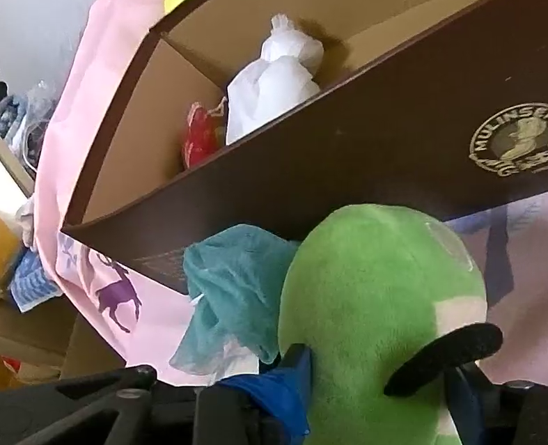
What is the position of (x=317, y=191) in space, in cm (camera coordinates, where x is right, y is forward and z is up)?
(1.9, 22.9, 1.4)

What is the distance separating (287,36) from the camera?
38.0cm

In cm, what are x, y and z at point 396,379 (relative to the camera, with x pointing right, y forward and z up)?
(3.0, 12.6, -4.0)

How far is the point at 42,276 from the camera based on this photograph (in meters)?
0.774

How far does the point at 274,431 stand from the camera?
0.095m

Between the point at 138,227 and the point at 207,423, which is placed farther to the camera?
the point at 138,227

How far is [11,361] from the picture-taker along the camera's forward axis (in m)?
1.517

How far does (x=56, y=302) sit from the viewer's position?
1258 mm

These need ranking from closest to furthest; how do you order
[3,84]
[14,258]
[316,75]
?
[316,75]
[14,258]
[3,84]

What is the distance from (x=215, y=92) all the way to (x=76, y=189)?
0.182 m

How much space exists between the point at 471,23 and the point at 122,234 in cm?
22.4

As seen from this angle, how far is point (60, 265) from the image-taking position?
2.334 ft

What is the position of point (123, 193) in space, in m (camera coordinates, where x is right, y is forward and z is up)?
(-0.113, 0.376, 0.021)

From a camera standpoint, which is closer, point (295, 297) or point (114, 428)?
point (114, 428)

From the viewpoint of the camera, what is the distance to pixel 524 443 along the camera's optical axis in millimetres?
66

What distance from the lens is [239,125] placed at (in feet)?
1.116

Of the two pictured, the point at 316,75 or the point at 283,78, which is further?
the point at 316,75

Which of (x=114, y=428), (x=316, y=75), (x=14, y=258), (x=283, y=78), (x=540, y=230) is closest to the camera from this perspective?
(x=114, y=428)

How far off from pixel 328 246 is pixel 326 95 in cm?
5.9

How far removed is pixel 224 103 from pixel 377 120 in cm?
22.9

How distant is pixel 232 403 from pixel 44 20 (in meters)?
1.153

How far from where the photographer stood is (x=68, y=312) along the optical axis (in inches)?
50.49

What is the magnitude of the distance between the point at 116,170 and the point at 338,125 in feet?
0.765
